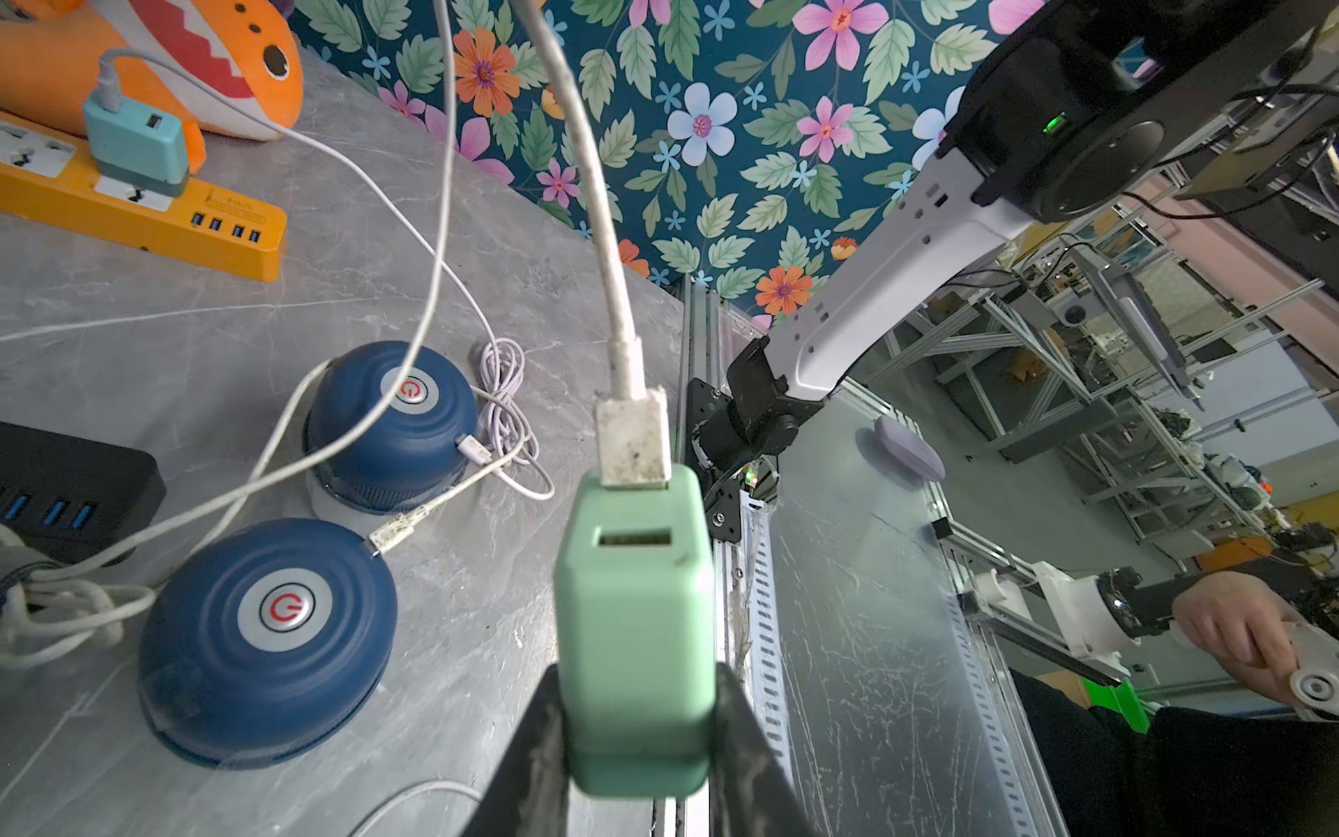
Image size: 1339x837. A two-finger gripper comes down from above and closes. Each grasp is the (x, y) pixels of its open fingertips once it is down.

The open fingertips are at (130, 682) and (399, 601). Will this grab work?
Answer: Yes

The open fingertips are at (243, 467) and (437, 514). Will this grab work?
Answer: No

